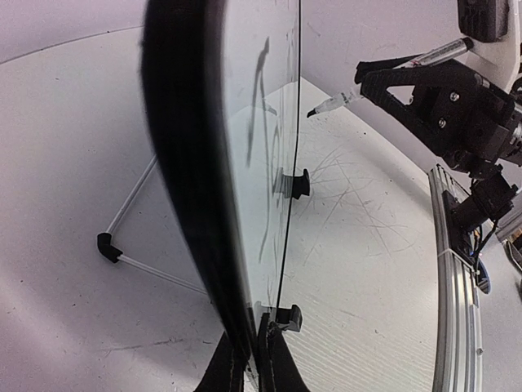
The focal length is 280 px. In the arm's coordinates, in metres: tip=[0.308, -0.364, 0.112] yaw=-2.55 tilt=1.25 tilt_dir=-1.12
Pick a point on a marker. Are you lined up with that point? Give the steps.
Marker: pixel (440, 54)
Going straight down, the gripper lands at: (192, 366)
Gap right in the image ≈ 0.095 m
Gap up in the image ≈ 0.146 m
Image right, in the arm's axes = (cos(yaw), sin(yaw)) = (cos(-2.55), sin(-2.55)) = (-0.830, -0.558)
Image up, in the arm's axes = (-sin(yaw), cos(yaw)) = (0.558, -0.830)
Move = gap right × image right + gap up × image up = 0.095 × (-0.830, -0.558) + 0.146 × (0.558, -0.830) = (0.003, -0.174) m
Target = tip + move = (0.308, -0.364) + (0.003, -0.174) = (0.311, -0.538) m
Distance to move = √(0.003² + (-0.174)²) = 0.174 m
Lined up (within 0.02 m)? 0.174 ≥ 0.02, so no
